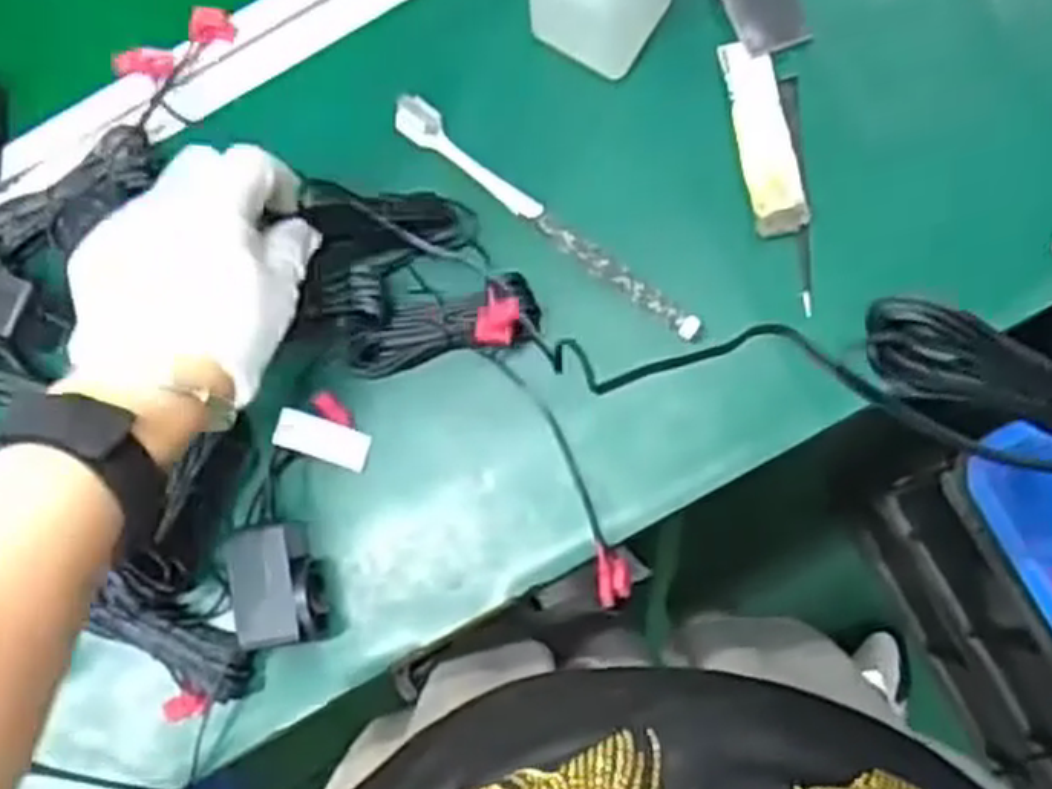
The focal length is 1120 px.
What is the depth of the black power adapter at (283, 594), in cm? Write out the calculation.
Opposite edges: (264, 524), (285, 645)
True span parallel to the image plane ≈ 5.9 cm
Span in the image = √((285 - 264)² + (645 - 524)²) = 123 px
Depth = focal length × true span / span in the image = 1120 × 5.9 / 123 = 53.7 cm
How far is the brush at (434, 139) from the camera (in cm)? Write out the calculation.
Opposite edges: (395, 104), (702, 334)
True span parallel to the image plane ≈ 18.6 cm
Span in the image = √((702 - 395)² + (334 - 104)²) = 384 px
Depth = focal length × true span / span in the image = 1120 × 18.6 / 384 = 54.2 cm
